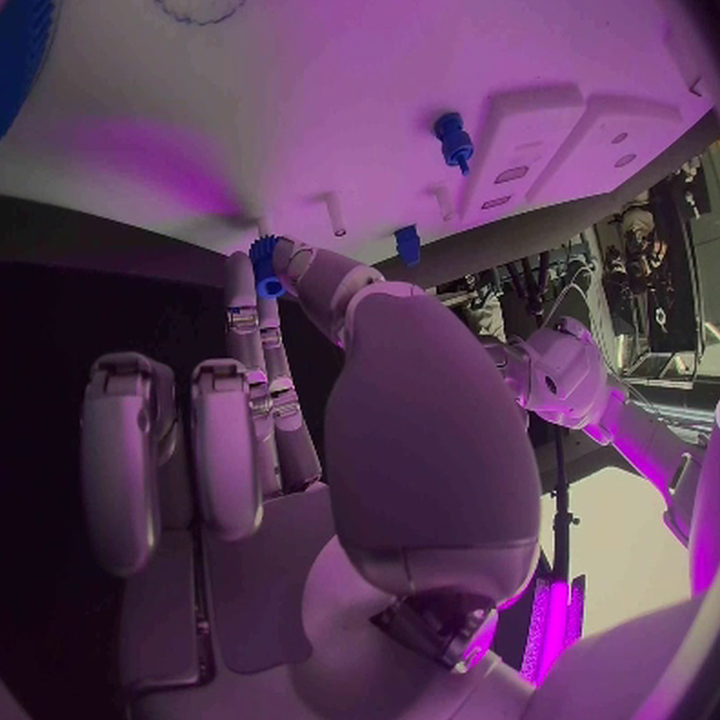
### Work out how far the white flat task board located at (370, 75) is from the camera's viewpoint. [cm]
It's roughly 6 centimeters from the lens.

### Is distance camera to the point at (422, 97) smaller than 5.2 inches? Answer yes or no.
yes

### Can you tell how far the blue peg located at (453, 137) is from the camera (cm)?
The blue peg located at (453, 137) sits about 9 centimeters away.

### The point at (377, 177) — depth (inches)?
It's roughly 5 inches from the lens.

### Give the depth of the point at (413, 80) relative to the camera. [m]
Somewhere near 0.07 meters.

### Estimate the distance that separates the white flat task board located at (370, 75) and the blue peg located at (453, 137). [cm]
I get 5 centimeters.

